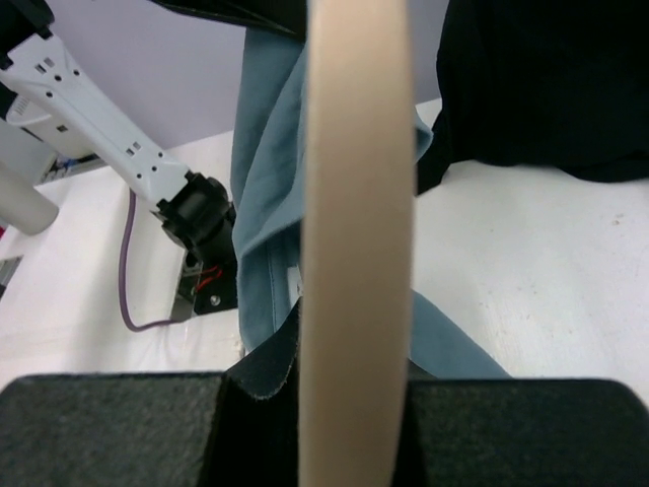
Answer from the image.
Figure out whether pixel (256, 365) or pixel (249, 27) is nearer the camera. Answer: Pixel (256, 365).
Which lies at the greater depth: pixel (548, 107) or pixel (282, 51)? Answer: Pixel (548, 107).
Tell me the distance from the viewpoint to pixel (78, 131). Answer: ~0.408 m.
